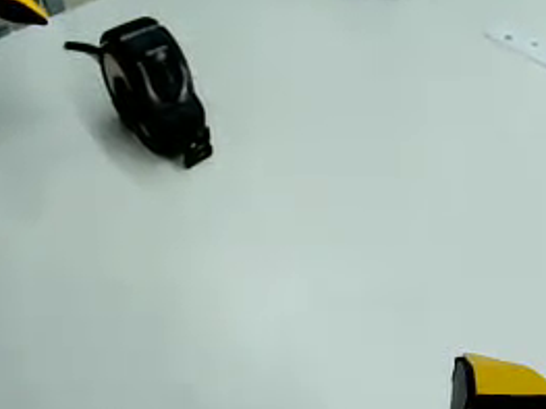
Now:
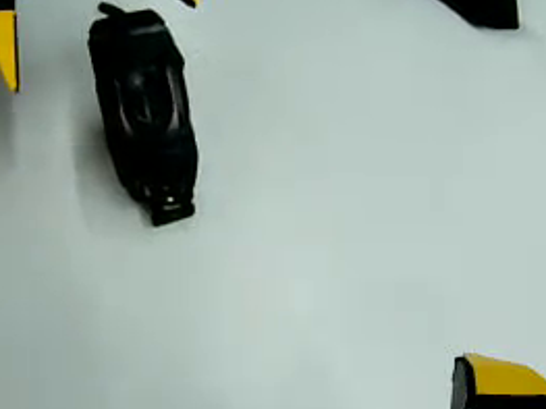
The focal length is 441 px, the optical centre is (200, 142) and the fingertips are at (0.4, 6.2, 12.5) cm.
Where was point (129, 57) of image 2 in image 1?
[133, 52]
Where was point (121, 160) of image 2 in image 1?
[147, 128]
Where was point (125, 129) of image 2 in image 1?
[153, 100]
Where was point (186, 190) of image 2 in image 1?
[203, 135]
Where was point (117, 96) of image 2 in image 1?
[142, 75]
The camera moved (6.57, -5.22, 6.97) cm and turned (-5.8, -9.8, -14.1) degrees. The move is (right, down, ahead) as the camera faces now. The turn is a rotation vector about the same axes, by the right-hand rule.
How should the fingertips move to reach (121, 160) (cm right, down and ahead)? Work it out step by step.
In image 1: (147, 128)
Lens distortion: small
With the camera's turn undone = (147, 128) rotated by (5.8, 9.8, 14.1) degrees = (232, 80)
Parallax in x = 232 - 121 = 111 px
Pixels from centre = 232 - 200 = 32 px
Depth = (focal length × move right - pixels from centre × move ahead) / parallax = (441 × 6.57 - 32 × 6.97) / 111 = (2897.37 - 223.04) / 111 = 2674.33 / 111 = 24.1 cm
Right of the camera = (x - centre x) × depth / focal length = (121 - 200) × 24.1 / 441 = -4.3 cm
Down from the camera = (y - centre y) × depth / focal length = (160 - 142) × 24.1 / 441 = 1.0 cm
From the fingertips = (right, down, depth) - fingertips = (-4.3, 1.0, 24.1) - (0.4, 6.2, 12.5) = (-4.7, -5.2, 11.6) cm
Would closing now pinch that exact spot? no
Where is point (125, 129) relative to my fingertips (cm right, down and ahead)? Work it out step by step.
In image 1: (153, 100)
Lens distortion: small
With the camera's turn undone = (153, 100) rotated by (5.8, 9.8, 14.1) degrees = (245, 54)
Parallax in x = 245 - 125 = 120 px
Pixels from centre = 245 - 200 = 45 px
Depth = (focal length × move right - pixels from centre × move ahead) / parallax = (441 × 6.57 - 45 × 6.97) / 120 = (2897.37 - 313.65) / 120 = 2583.72 / 120 = 21.5 cm
Right of the camera = (x - centre x) × depth / focal length = (125 - 200) × 21.5 / 441 = -3.7 cm
Down from the camera = (y - centre y) × depth / focal length = (129 - 142) × 21.5 / 441 = -0.6 cm
From the fingertips = (right, down, depth) - fingertips = (-3.7, -0.6, 21.5) - (0.4, 6.2, 12.5) = (-4.1, -6.8, 9.0) cm
Would closing now pinch that exact spot? no
